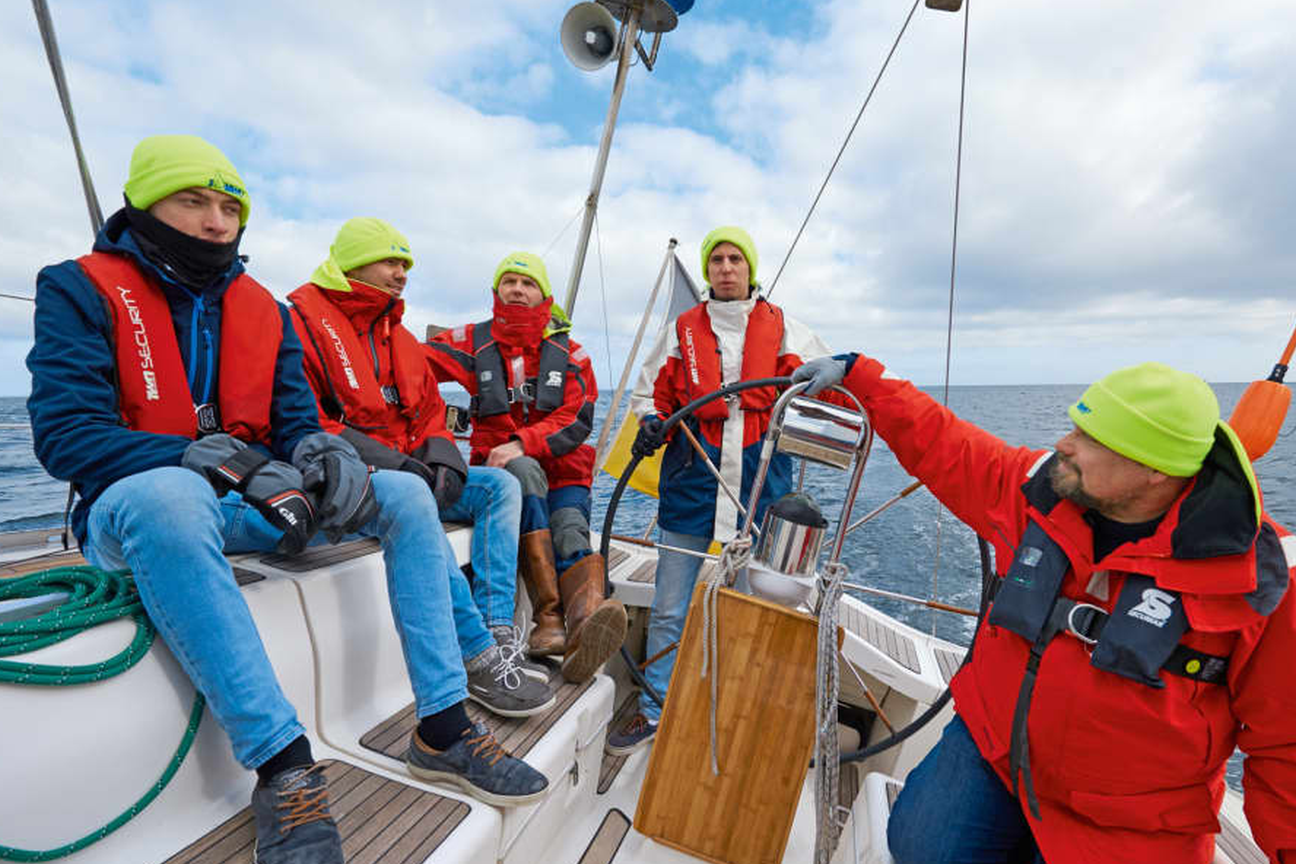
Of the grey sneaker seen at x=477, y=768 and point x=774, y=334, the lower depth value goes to the grey sneaker seen at x=477, y=768.
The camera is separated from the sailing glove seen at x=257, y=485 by four feet.
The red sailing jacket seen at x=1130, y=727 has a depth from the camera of four feet.
